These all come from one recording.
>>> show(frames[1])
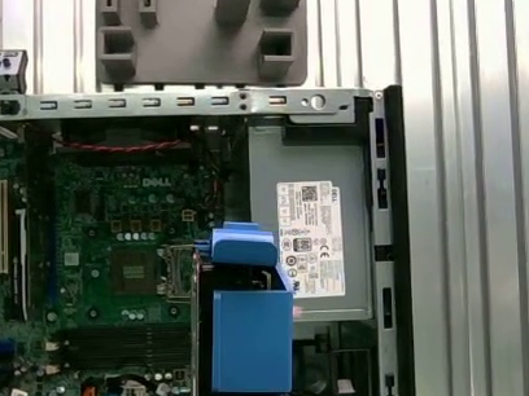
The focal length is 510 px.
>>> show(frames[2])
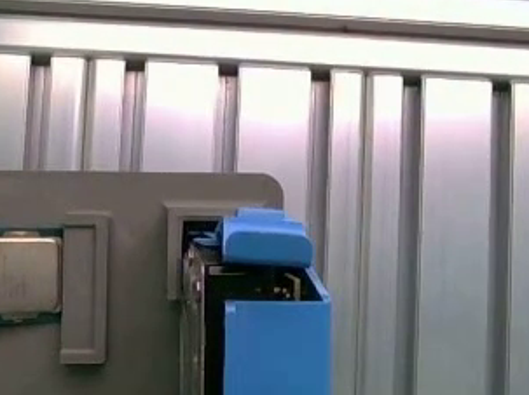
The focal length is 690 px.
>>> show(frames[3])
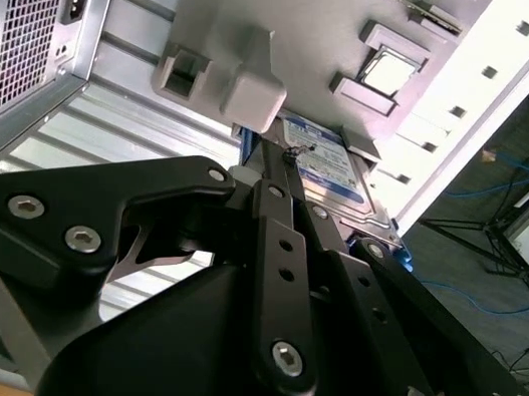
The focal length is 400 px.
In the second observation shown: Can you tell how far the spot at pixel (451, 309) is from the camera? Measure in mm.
I'd estimate 299mm.
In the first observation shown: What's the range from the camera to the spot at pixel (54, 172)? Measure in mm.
I'd estimate 460mm.
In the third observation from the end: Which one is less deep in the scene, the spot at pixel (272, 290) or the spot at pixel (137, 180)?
The spot at pixel (272, 290) is closest.
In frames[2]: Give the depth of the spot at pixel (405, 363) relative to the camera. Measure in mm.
297mm from the camera.
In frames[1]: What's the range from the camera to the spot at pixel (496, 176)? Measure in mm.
Somewhere near 541mm.
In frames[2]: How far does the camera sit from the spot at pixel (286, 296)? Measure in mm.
Roughly 136mm from the viewpoint.
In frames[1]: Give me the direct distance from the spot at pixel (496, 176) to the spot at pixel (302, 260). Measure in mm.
290mm or so.
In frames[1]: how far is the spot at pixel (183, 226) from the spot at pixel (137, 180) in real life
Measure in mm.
Somewhere around 61mm.
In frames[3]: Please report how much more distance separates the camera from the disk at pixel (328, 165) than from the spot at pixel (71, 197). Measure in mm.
by 211mm
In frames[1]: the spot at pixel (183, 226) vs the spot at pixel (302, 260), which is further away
The spot at pixel (183, 226) is the farther one.
